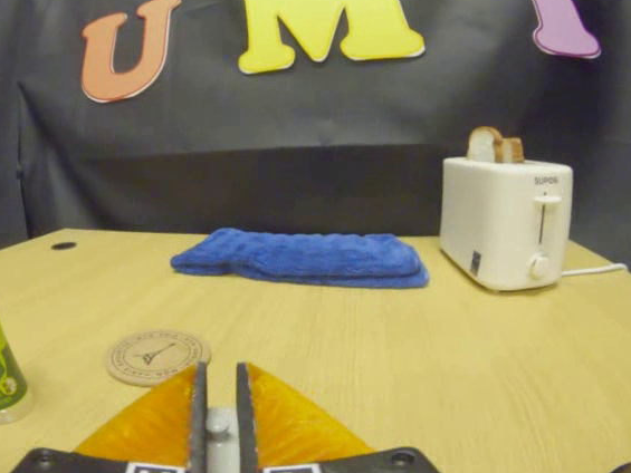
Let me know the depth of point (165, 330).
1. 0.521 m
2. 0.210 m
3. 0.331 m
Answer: 3
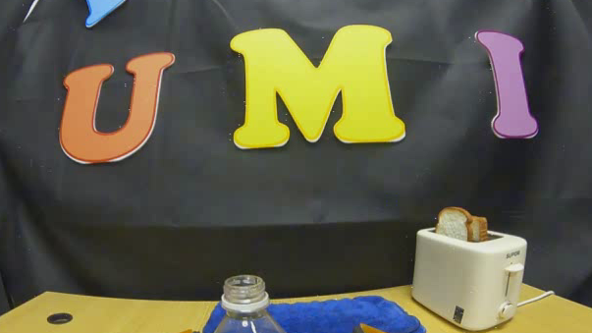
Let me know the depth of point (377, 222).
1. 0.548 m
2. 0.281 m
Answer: 1
